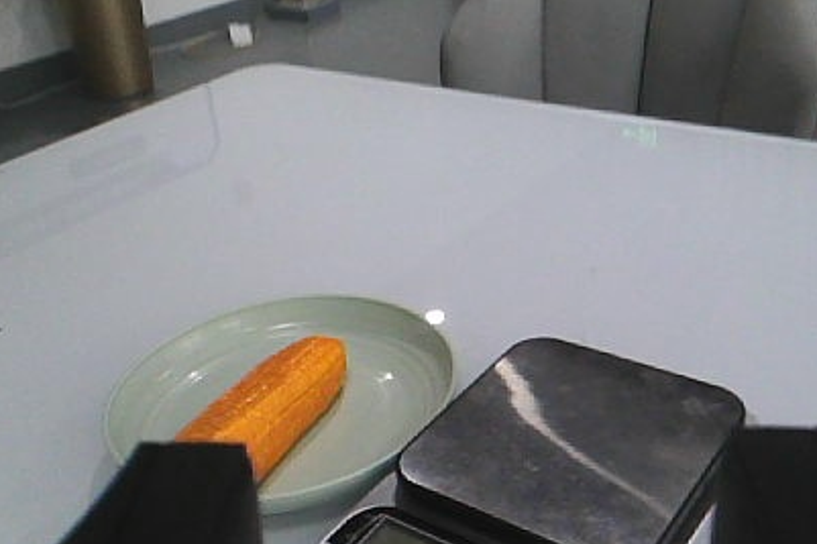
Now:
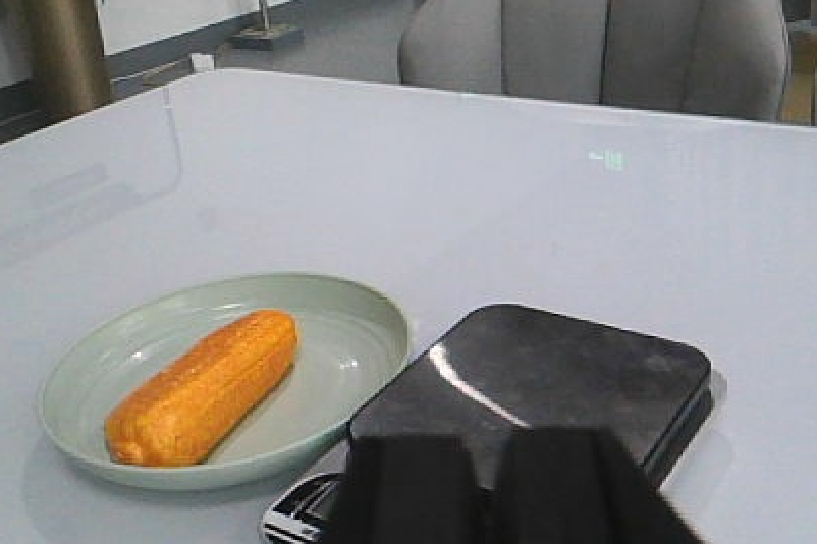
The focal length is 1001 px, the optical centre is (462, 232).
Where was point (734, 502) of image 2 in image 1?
out of view
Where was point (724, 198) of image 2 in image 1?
[760, 221]
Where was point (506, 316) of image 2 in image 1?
[547, 351]
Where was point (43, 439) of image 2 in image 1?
[109, 456]
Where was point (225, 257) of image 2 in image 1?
[274, 270]
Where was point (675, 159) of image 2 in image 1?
[713, 177]
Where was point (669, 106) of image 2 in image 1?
[707, 109]
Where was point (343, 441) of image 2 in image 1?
[391, 473]
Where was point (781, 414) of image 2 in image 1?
hidden
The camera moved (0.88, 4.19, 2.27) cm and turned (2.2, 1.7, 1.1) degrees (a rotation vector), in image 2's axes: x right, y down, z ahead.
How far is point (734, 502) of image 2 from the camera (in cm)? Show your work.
In image 1: out of view, so can't triangulate
Estimated depth ≈ 44.8 cm
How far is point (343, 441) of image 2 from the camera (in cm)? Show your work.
In image 1: (391, 473)
Lens distortion: small
Corrected for the turn = (391, 473) rotated by (-2.2, -1.7, -1.1) degrees = (365, 516)
Shift in y = 516 - 441 = 75 px
Pixels from centre = 516 - 232 = 284 px
Depth = (focal length · move down - pixels from centre · move ahead) / shift = (1001 · 4.19 - 284 · 2.27) / 75 = (4194.19 - 644.68) / 75 = 3549.51 / 75 = 47.3 cm
